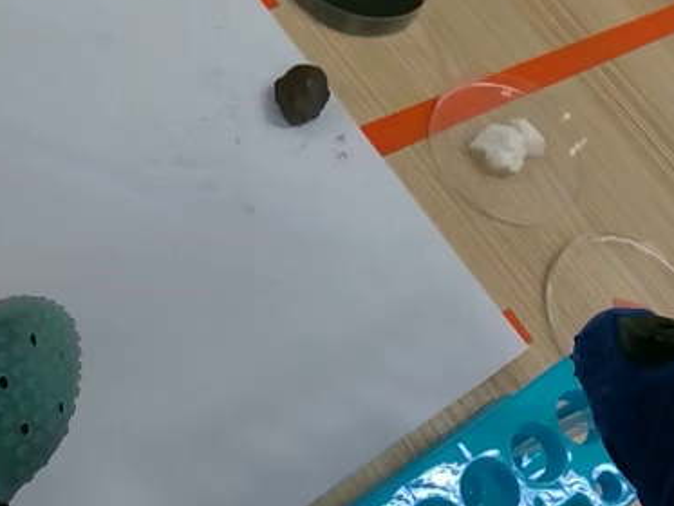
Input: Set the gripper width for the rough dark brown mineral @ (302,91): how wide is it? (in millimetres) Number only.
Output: 25
